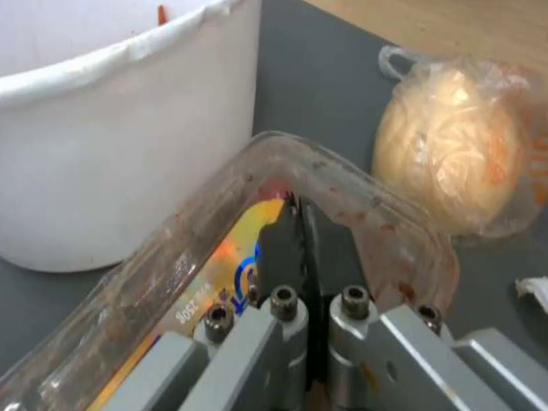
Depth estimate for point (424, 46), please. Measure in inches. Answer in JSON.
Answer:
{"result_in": 12.8}
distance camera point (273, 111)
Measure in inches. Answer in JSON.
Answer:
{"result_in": 10.3}
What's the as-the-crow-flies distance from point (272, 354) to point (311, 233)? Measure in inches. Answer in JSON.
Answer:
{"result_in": 1.7}
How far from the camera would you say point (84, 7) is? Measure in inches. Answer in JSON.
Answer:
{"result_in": 10.6}
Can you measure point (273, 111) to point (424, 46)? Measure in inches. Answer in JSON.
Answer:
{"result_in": 6.9}
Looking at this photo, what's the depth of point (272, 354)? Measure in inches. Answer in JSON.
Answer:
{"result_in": 3.1}
